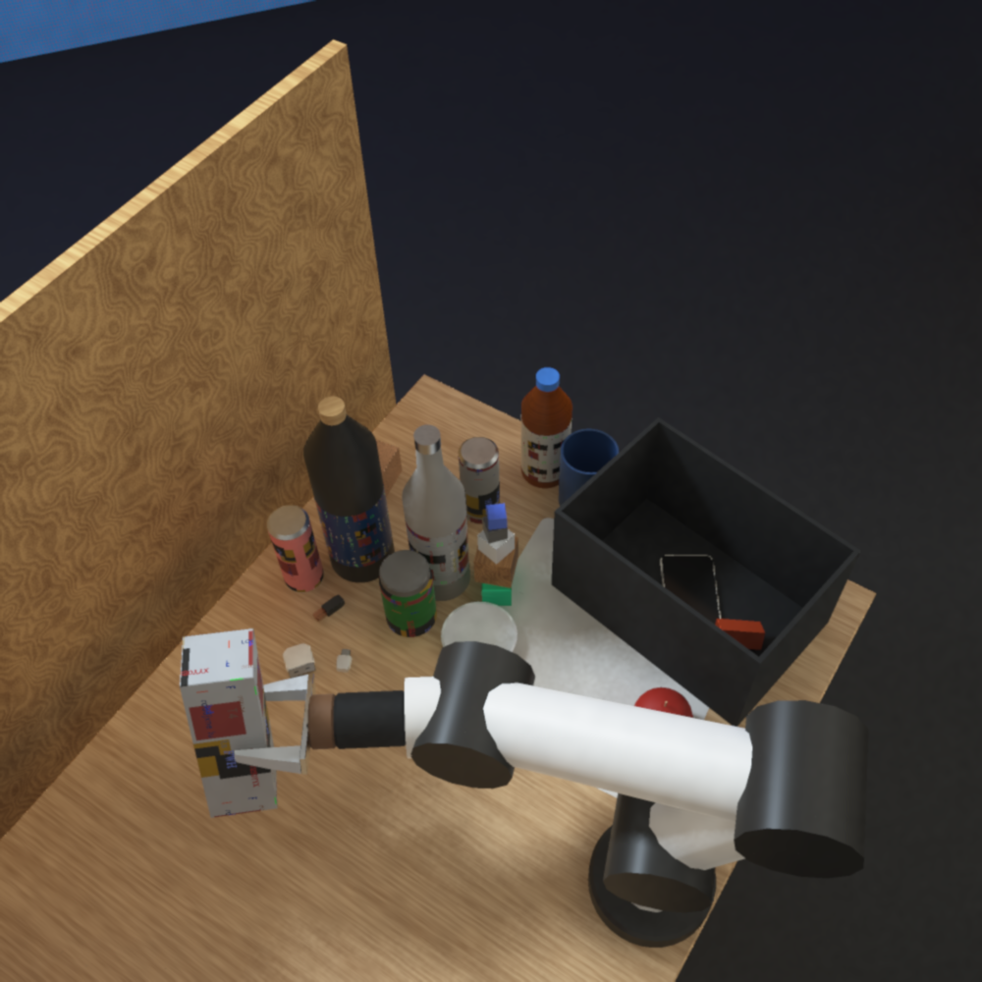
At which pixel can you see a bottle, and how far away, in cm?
(437, 517), 131.0 cm

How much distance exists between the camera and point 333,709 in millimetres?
1122

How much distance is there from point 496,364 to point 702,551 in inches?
48.99

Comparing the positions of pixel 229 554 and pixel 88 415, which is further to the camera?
pixel 229 554

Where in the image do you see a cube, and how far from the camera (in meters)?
(496, 517), 1.336 meters

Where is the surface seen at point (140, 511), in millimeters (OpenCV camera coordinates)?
(-431, 25, 1367)

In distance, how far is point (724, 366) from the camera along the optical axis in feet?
8.626

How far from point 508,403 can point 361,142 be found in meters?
1.063

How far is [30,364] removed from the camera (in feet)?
3.629

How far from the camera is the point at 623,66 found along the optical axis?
3.356m

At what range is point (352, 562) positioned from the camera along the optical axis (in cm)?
144.0

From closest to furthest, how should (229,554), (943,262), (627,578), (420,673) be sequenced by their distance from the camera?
1. (627,578)
2. (420,673)
3. (229,554)
4. (943,262)

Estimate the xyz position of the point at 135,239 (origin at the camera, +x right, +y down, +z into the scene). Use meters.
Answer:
(-0.370, -0.262, 1.153)

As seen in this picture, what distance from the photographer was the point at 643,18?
11.504 feet

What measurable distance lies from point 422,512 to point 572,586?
0.797 ft

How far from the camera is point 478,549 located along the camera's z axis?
4.604ft

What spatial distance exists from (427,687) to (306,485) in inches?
25.45

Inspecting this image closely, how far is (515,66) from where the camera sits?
11.047 ft

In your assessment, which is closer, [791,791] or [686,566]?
[791,791]
